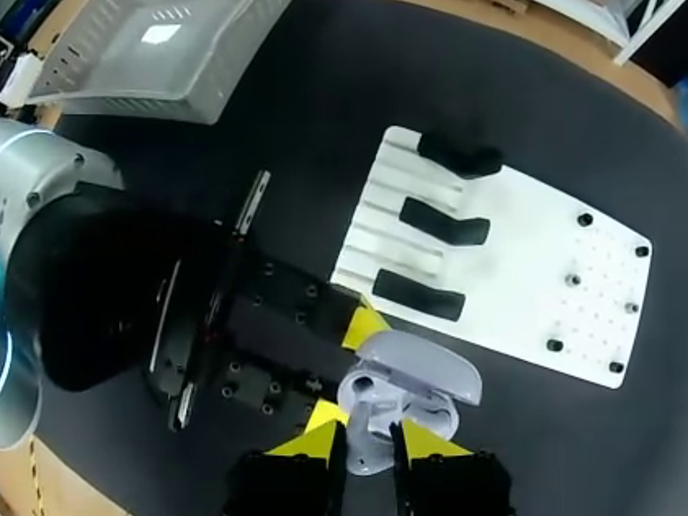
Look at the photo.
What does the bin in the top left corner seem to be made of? It seems to be made of translucent plastic.
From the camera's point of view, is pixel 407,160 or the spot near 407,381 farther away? pixel 407,160
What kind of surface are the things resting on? A dark, rounded tabletop
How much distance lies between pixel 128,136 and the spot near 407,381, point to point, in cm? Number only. 39.3
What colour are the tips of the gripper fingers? Yellow
